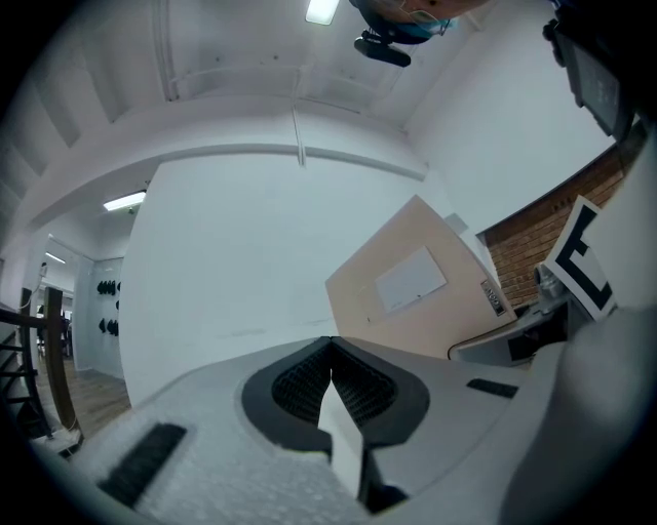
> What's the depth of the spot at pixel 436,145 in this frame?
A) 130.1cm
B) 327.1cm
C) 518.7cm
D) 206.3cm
A) 130.1cm
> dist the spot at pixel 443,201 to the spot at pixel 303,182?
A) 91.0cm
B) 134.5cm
B) 134.5cm
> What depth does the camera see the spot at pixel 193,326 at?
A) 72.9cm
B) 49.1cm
B) 49.1cm
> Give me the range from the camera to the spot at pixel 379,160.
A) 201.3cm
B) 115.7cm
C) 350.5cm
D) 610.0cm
B) 115.7cm
